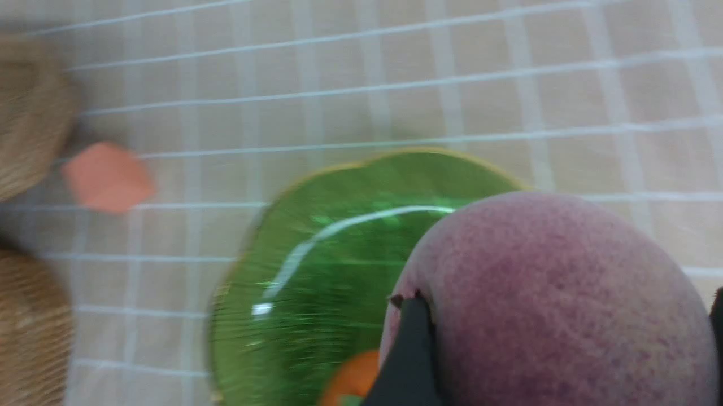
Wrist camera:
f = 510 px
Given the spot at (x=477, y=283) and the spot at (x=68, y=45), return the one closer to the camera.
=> the spot at (x=477, y=283)
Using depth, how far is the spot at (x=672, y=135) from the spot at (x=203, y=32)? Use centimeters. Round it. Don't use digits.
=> thirty-three centimetres
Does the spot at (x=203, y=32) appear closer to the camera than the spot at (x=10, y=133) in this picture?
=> no
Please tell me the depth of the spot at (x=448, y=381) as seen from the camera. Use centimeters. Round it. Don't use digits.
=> nine centimetres
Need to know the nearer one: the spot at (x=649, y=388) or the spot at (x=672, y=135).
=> the spot at (x=649, y=388)
